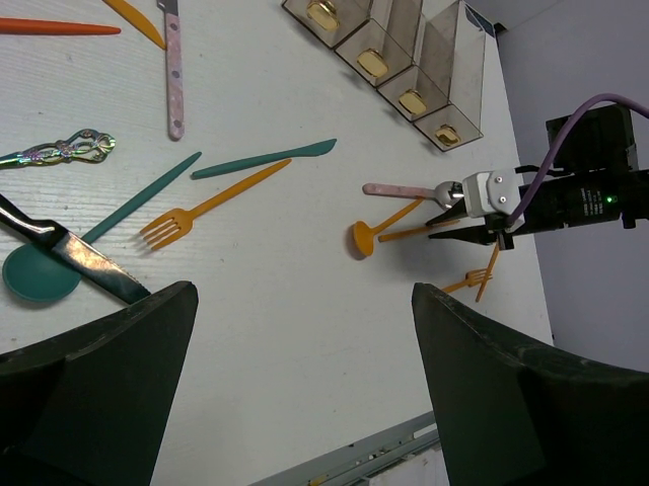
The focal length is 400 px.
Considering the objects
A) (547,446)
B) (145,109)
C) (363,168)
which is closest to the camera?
(547,446)

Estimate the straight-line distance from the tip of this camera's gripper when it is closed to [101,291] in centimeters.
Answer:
20.0

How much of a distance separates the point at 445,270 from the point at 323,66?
31.5 cm

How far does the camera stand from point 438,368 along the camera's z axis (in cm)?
12.0

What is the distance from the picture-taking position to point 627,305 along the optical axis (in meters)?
0.707

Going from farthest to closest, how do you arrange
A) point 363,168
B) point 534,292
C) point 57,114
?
point 534,292
point 363,168
point 57,114

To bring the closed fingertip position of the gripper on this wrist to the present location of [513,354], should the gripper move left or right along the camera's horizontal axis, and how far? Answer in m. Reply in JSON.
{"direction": "right", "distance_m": 0.045}

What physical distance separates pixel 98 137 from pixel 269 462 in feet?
0.985

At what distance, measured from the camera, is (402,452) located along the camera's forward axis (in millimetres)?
448

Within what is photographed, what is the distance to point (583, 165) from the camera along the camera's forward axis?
0.393 metres

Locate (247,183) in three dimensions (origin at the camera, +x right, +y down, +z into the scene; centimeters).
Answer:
(-6.5, -5.9, 37.3)

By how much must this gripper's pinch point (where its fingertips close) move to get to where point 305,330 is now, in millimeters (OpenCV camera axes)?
(-6, 65, 241)

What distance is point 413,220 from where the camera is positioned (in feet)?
1.743

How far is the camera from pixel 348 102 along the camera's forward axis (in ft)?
1.610

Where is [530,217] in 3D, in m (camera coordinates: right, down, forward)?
(0.233, -0.032, 0.431)

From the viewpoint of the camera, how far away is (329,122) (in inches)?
18.23

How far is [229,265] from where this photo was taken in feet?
1.152

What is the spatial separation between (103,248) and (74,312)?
49 mm

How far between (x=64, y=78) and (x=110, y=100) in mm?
32

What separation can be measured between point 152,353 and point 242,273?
0.245 metres

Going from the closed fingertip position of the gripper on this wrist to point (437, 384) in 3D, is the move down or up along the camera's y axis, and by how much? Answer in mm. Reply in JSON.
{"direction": "down", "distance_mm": 25}

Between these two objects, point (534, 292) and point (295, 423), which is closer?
point (295, 423)

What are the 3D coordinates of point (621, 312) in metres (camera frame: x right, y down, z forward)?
(0.553, 0.119, 0.715)

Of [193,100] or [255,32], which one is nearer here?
[193,100]

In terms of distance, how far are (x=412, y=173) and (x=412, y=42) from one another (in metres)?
0.166

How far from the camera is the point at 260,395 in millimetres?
348

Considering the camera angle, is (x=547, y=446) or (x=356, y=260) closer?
(x=547, y=446)
